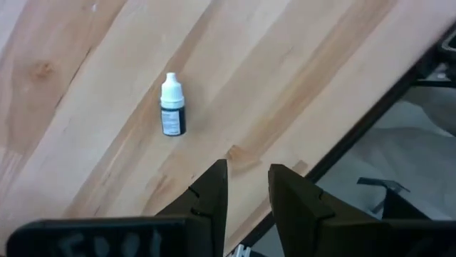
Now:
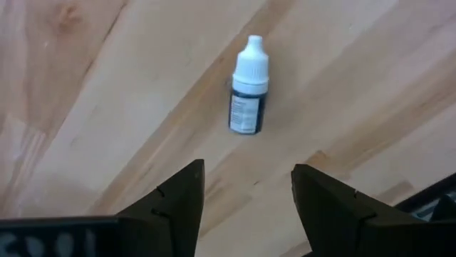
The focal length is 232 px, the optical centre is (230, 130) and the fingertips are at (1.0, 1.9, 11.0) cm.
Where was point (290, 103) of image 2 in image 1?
[205, 111]
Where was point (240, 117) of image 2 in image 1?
[168, 124]
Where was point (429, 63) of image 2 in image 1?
[286, 79]
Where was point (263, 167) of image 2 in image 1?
[196, 162]
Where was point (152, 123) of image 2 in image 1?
[109, 137]
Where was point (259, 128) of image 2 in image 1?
[184, 130]
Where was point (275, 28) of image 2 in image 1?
[185, 66]
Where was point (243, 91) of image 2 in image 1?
[168, 107]
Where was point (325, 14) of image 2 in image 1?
[214, 55]
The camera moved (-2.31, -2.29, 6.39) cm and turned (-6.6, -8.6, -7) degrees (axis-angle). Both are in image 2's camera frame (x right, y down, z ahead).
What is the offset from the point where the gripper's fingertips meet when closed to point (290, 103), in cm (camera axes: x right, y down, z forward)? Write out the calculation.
Same point in image 1: (205, 111)
Lens distortion: small
Without the rotation = (205, 111) rotated by (6.6, 8.6, 7) degrees = (244, 83)
Disparity in x = 244 - 290 = -46 px
Pixels from centre = 244 - 230 = 14 px
Depth = (focal length * move right - pixels from centre * move ahead) / disparity = (232 * (-2.31) - 14 * 6.39) / (-46) = (-535.92 - 89.46) / (-46) = -625.38 / (-46) = 13.6 cm
Right of the camera = (x - centre x) * depth / focal length = (290 - 230) * 13.6 / 232 = 3.5 cm
Down from the camera = (y - centre y) * depth / focal length = (103 - 130) * 13.6 / 232 = -1.6 cm
Offset = (right, down, depth) - fingertips = (3.5, -1.6, 13.6) - (1.0, 1.9, 11.0) = (2.5, -3.5, 2.6) cm
Would closing now pinch that exact spot? no
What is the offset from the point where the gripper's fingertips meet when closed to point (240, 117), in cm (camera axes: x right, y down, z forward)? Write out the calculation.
Same point in image 1: (168, 124)
Lens distortion: small
Without the rotation = (168, 124) rotated by (6.6, 8.6, 7) degrees = (206, 92)
Disparity in x = 206 - 240 = -34 px
Pixels from centre = 206 - 230 = -24 px
Depth = (focal length * move right - pixels from centre * move ahead) / disparity = (232 * (-2.31) - (-24) * 6.39) / (-34) = (-535.92 - (-153.36)) / (-34) = -382.56 / (-34) = 11.3 cm
Right of the camera = (x - centre x) * depth / focal length = (240 - 230) * 11.3 / 232 = 0.5 cm
Down from the camera = (y - centre y) * depth / focal length = (117 - 130) * 11.3 / 232 = -0.6 cm
Offset = (right, down, depth) - fingertips = (0.5, -0.6, 11.3) - (1.0, 1.9, 11.0) = (-0.5, -2.5, 0.3) cm
Would closing now pinch that exact spot? no
